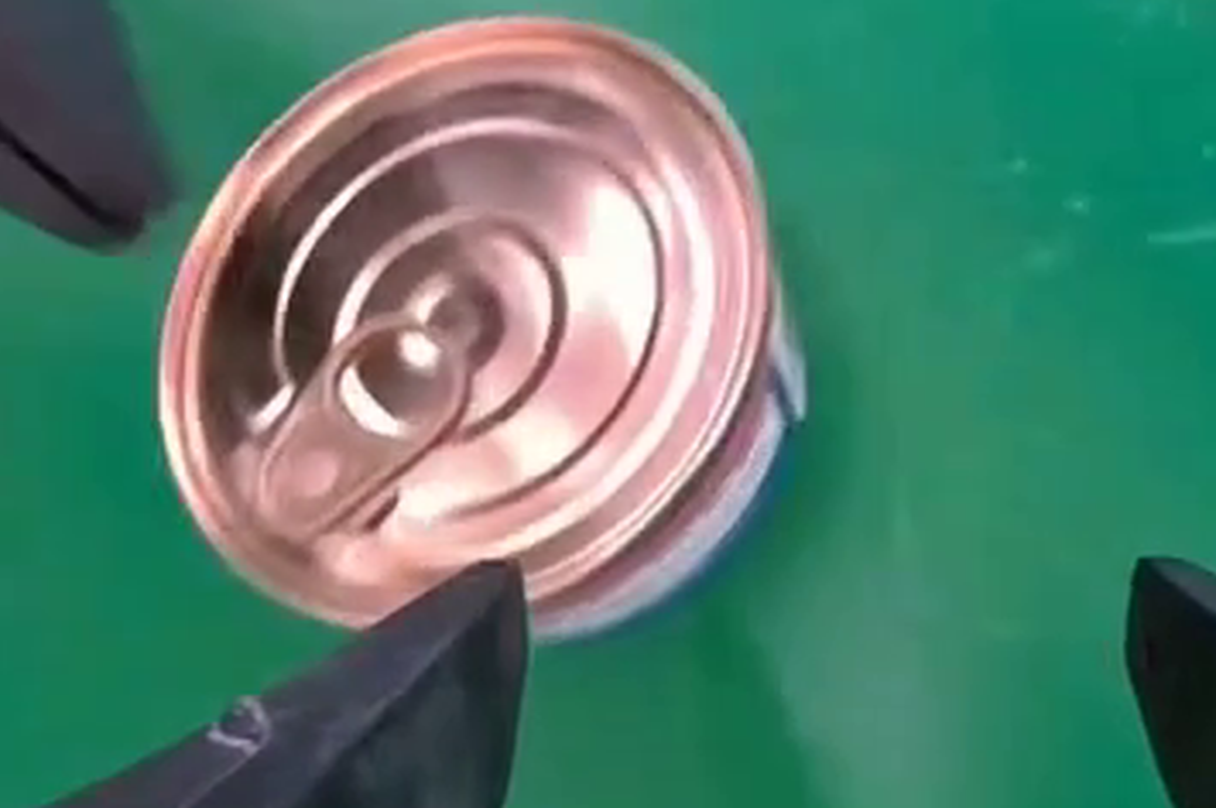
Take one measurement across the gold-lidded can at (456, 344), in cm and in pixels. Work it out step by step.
Actual span: about 8.3 cm
Edges: (160, 413), (771, 271)
Span in the image = sqrt((771 - 160)^2 + (413 - 271)^2) = 627 px
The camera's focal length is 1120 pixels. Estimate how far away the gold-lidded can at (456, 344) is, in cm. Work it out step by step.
Depth = focal length * actual span / span in the image = 1120 * 8.3 / 627 = 14.8 cm
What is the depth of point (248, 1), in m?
0.234
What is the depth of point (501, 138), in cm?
15.2
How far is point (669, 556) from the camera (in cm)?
13.9
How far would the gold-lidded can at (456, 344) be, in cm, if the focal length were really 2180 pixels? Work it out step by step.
Depth = focal length * actual span / span in the image = 2180 * 8.3 / 627 = 28.9 cm
